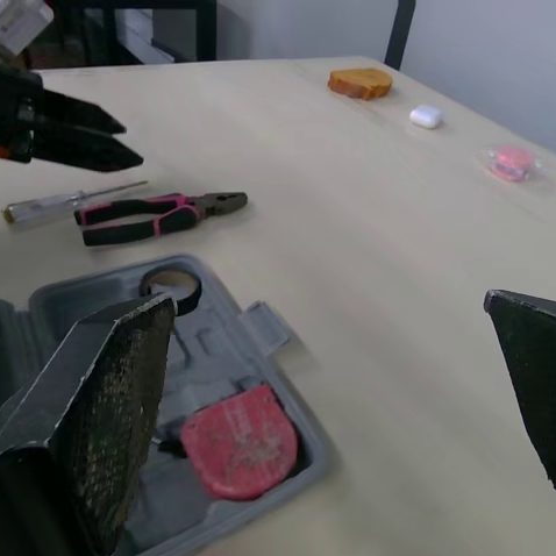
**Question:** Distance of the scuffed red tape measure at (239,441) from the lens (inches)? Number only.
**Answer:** 9.7

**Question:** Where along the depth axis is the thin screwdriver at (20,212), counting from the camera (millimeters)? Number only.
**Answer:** 390

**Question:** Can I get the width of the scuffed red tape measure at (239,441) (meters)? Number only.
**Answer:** 0.057

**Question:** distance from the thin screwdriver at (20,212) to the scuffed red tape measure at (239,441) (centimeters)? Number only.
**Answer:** 28.8

